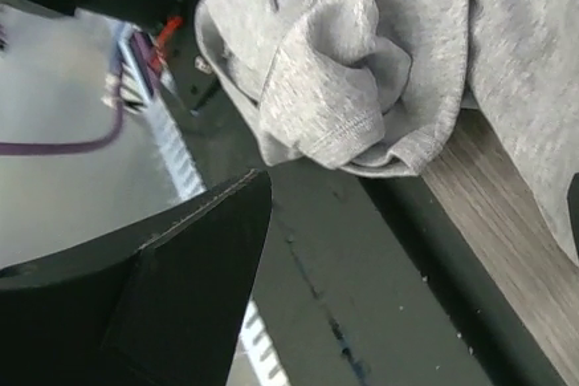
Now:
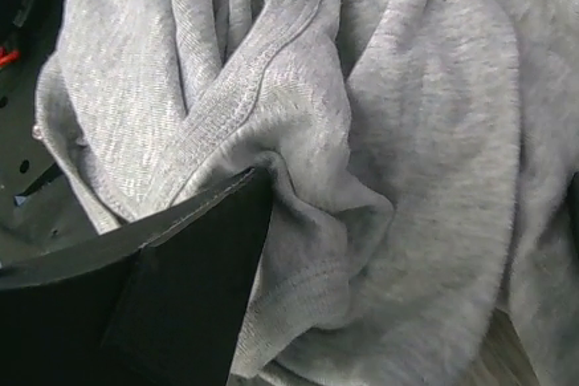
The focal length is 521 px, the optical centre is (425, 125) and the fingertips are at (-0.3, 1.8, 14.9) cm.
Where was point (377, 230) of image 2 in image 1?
[403, 75]
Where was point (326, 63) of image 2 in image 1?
out of view
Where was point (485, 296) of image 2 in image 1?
[456, 89]
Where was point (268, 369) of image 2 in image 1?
[343, 165]
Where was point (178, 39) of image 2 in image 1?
out of view
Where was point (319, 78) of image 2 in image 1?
out of view
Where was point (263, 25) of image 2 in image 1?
out of view
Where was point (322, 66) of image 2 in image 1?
out of view
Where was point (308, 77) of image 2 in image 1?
out of view
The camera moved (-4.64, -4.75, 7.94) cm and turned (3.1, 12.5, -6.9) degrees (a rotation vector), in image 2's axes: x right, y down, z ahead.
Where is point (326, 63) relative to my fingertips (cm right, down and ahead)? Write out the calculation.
Same point in image 1: out of view, so can't triangulate
Depth ≈ 13.9 cm
Right of the camera = (x - centre x) · depth / focal length = (326 - 425) · 13.9 / 521 = -2.6 cm
Down from the camera = (y - centre y) · depth / focal length = (63 - 125) · 13.9 / 521 = -1.7 cm
Offset = (right, down, depth) - fingertips = (-2.6, -1.7, 13.9) - (-0.3, 1.8, 14.9) = (-2.3, -3.5, -1.0) cm
Between the fingers? no
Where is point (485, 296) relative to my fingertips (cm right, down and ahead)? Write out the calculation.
Same point in image 1: (456, 89)
Lens distortion: small
Without the rotation = (456, 89) rotated by (-3.1, -12.5, 6.9) degrees = (344, 114)
Shift in y = 114 - 296 = -182 px
Pixels from centre = 114 - 125 = -11 px
Depth = (focal length · move down - pixels from centre · move ahead) / shift = (521 · (-4.75) - (-11) · 7.94) / (-182) = (-2474.75 - (-87.34)) / (-182) = -2387.41 / (-182) = 13.1 cm
Right of the camera = (x - centre x) · depth / focal length = (485 - 425) · 13.1 / 521 = 1.5 cm
Down from the camera = (y - centre y) · depth / focal length = (296 - 125) · 13.1 / 521 = 4.3 cm
Offset = (right, down, depth) - fingertips = (1.5, 4.3, 13.1) - (-0.3, 1.8, 14.9) = (1.8, 2.5, -1.8) cm
Between the fingers? maybe
